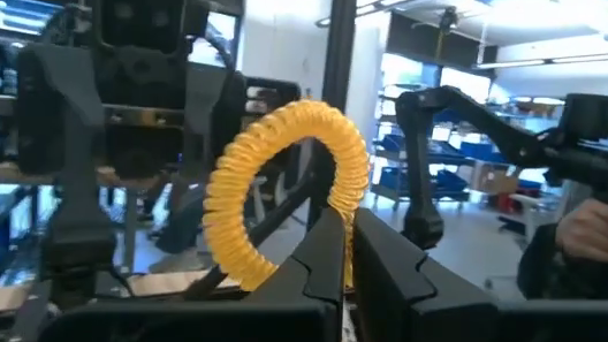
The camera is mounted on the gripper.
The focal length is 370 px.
Work out which of the surface at (369, 106) and the surface at (404, 243) is closer to the camera.
Answer: surface at (404, 243)
Estimate, in the real 3D scene, the distance from the surface at (404, 243) to the surface at (458, 53). Use metres. Just the number.
Answer: 5.36
Which is nearer to the camera, would you say: the surface at (97, 230) or the surface at (241, 321)?
Answer: surface at (241, 321)
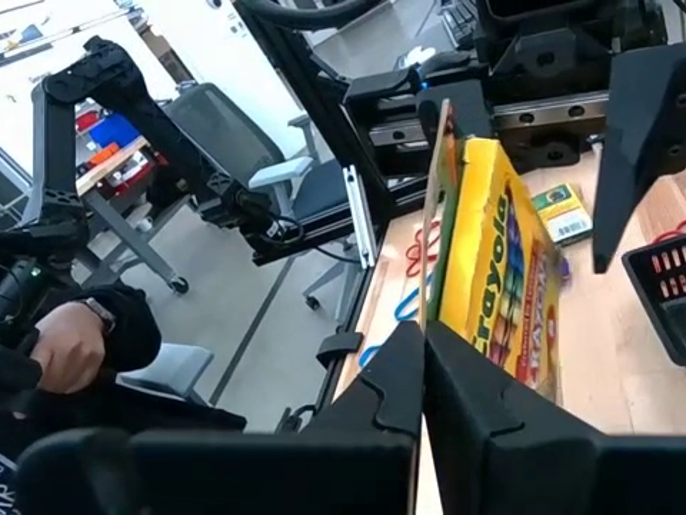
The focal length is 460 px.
Work out which of the surface at (638, 255) and the surface at (297, 50) is closer to the camera.
Answer: surface at (638, 255)
Estimate, in the real 3D scene, the distance from the surface at (255, 178) to the surface at (27, 45). Use metres. Just the number.
Answer: 3.91
Which is nearer to the camera, would you say: the surface at (496, 45) or the surface at (255, 178)?
Answer: surface at (496, 45)
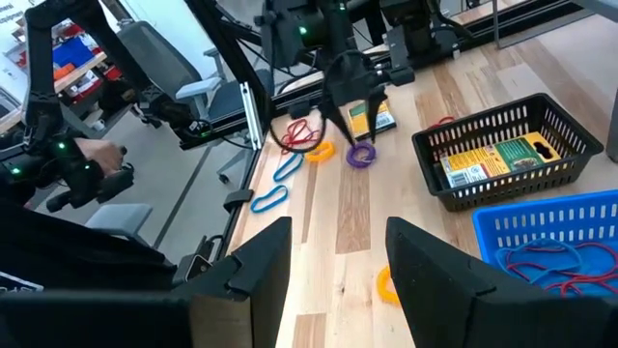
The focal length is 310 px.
Work out which of the surface at (213, 188) and the surface at (402, 229) is closer to the camera.
Answer: surface at (402, 229)
Estimate, in the real 3D scene, the distance from the surface at (526, 163) to the surface at (402, 229). Use metres. Just the number.
Answer: 0.34
Which is nearer to the camera, would you say: the surface at (417, 139) or the surface at (132, 146)?
Answer: surface at (417, 139)
